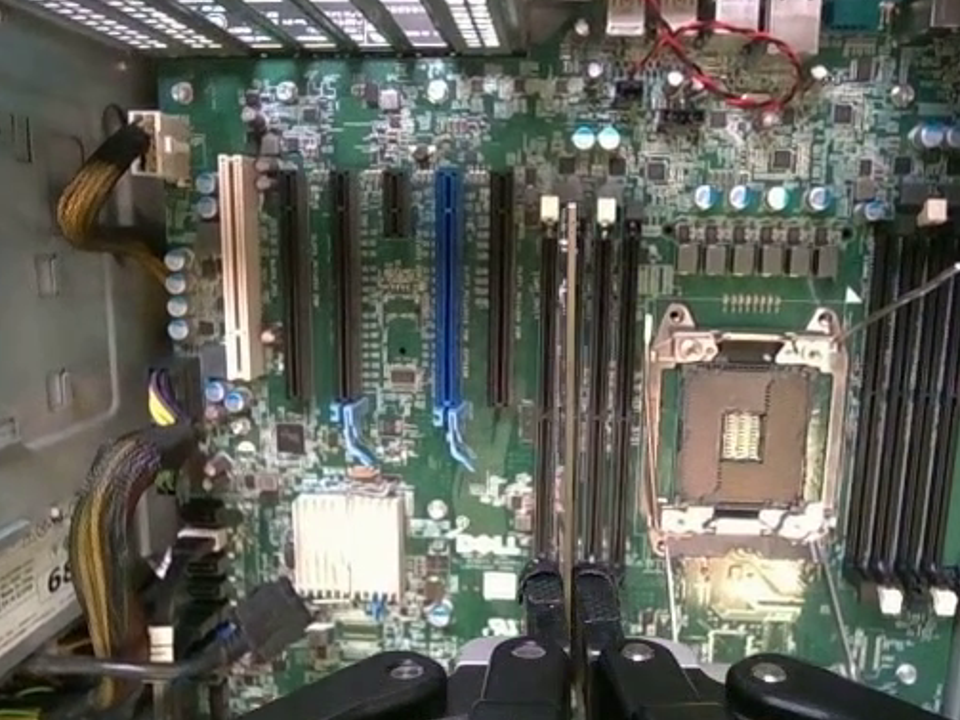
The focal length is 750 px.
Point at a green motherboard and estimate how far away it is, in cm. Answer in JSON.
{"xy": [390, 470], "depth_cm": 31.0}
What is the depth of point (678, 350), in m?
0.287
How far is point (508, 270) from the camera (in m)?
0.286
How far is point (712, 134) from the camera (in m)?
0.278
